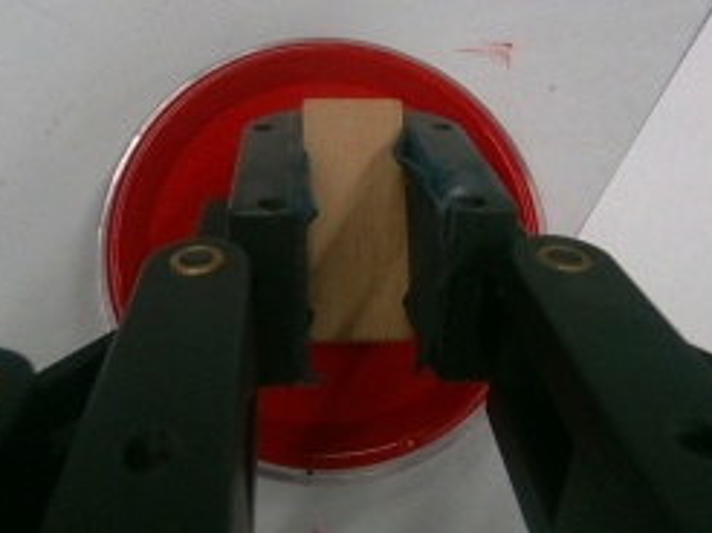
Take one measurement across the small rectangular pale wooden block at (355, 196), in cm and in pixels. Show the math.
True size ≈ 3.8 cm
Edges: (352, 101), (361, 341)
Size in pixels = sqrt((361 - 352)^2 + (341 - 101)^2) = 240 px
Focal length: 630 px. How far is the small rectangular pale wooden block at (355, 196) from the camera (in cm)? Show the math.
Depth = focal length * true size / size in pixels = 630 * 3.8 / 240 = 10.0 cm
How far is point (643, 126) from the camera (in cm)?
13.1
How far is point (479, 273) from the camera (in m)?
0.082
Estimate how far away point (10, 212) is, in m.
0.123
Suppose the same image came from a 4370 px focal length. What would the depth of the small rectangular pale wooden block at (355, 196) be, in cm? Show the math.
Depth = focal length * true size / size in pixels = 4370 * 3.8 / 240 = 69.2 cm
